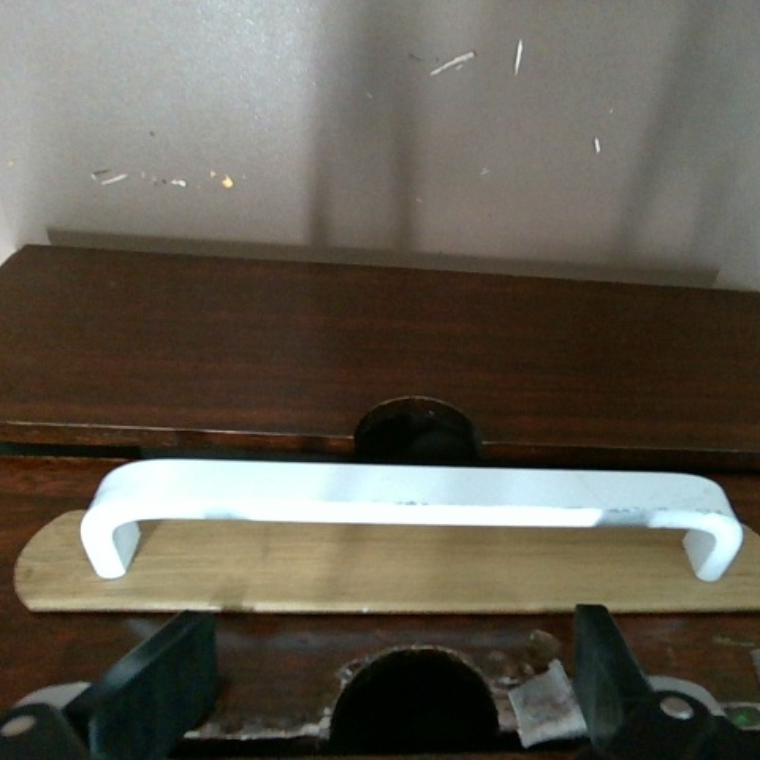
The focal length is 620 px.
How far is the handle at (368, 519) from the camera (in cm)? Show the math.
Actual span ≈ 15.7 cm
Edge pixels: (83, 518), (738, 522)
Span in pixels = √((738 − 83)² + (522 − 518)²) = 655 px
Depth = focal length × actual span ÷ span in pixels = 620 × 15.7 ÷ 655 = 14.9 cm
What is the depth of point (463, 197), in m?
0.255
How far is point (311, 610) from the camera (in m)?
0.153
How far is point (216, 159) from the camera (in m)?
0.240
